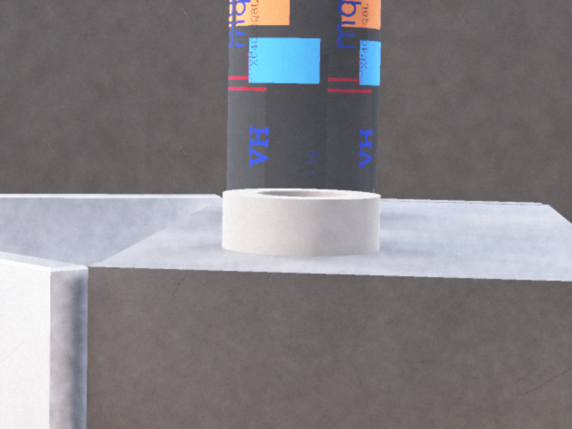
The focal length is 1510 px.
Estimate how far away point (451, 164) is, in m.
3.636
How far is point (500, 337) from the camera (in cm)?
44.7
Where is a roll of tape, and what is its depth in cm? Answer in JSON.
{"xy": [301, 222], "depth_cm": 50.1}
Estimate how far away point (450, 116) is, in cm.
362.7
